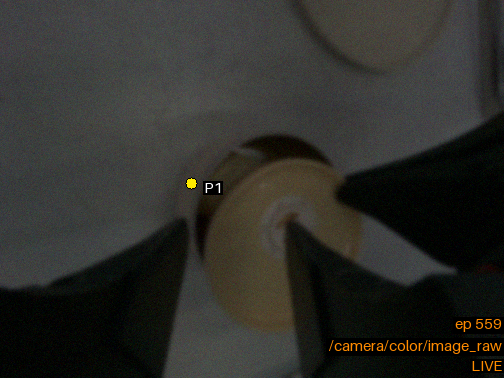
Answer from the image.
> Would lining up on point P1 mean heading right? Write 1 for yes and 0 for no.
0
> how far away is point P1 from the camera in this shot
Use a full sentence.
Point P1 has a depth from the camera of 20.9 cm.
